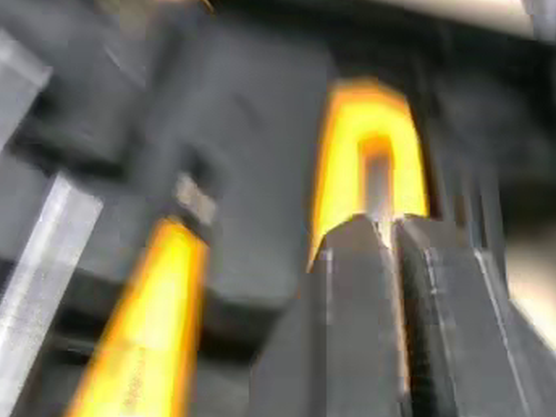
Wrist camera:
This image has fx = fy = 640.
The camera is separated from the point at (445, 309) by 6 cm.
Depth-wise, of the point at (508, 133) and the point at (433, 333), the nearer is the point at (433, 333).
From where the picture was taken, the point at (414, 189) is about 15 cm away.
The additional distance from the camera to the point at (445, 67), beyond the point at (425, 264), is 14 cm.
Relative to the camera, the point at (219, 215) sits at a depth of 16 cm.
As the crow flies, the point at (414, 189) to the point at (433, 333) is 9 cm.
